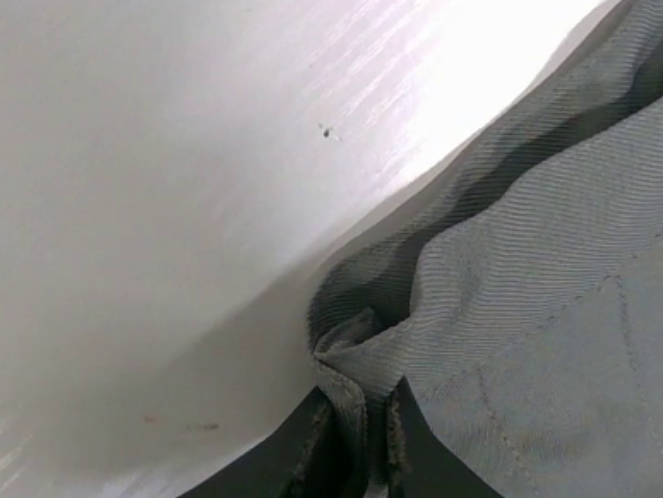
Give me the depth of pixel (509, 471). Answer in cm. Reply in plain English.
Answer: Pixel (509, 471) is at a depth of 16.6 centimeters.
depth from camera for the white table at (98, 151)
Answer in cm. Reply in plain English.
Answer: The white table at (98, 151) has a depth from the camera of 12.1 centimeters.
